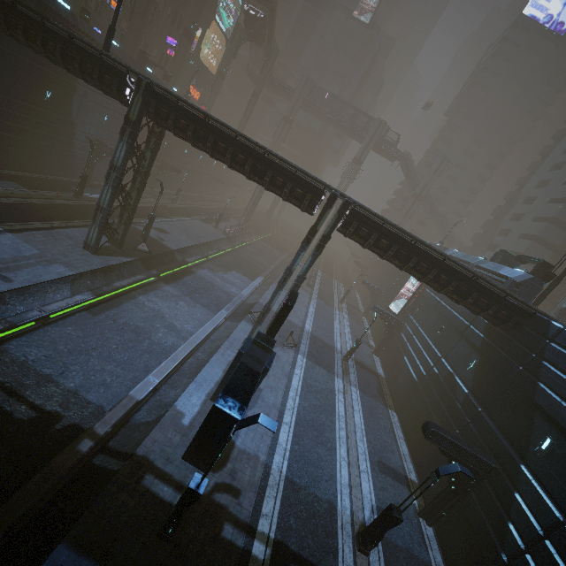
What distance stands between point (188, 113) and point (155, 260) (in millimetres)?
13543

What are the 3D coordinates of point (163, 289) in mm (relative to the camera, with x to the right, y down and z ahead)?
(-9865, 546, 23297)

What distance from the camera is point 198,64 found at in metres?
54.4

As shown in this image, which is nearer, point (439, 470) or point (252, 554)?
point (252, 554)

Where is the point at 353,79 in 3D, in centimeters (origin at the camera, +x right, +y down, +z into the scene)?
(1640, -4754, 6600)

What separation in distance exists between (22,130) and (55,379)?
2424 centimetres

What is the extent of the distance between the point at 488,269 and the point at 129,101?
28.7 meters

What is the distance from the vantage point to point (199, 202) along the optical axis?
54.1 metres

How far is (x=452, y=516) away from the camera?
14258 millimetres

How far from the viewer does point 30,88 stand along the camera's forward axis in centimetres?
2333

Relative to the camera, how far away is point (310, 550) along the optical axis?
10797mm

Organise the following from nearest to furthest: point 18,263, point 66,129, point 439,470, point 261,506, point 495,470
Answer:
1. point 439,470
2. point 261,506
3. point 495,470
4. point 18,263
5. point 66,129

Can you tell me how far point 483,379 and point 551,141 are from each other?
98072 mm

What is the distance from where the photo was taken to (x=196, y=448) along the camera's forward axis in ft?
36.0

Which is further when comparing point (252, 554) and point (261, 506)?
point (261, 506)

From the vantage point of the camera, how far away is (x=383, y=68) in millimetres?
76812

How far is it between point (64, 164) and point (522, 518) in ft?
142

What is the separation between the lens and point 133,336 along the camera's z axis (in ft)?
56.3

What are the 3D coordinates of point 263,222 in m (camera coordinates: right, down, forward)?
(-4.89, -15.59, 72.81)

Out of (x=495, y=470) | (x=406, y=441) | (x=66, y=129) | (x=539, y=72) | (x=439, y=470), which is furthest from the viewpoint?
(x=539, y=72)

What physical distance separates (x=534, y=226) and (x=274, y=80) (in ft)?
175

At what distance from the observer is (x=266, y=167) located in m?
17.0

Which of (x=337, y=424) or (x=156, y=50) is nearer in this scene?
(x=337, y=424)
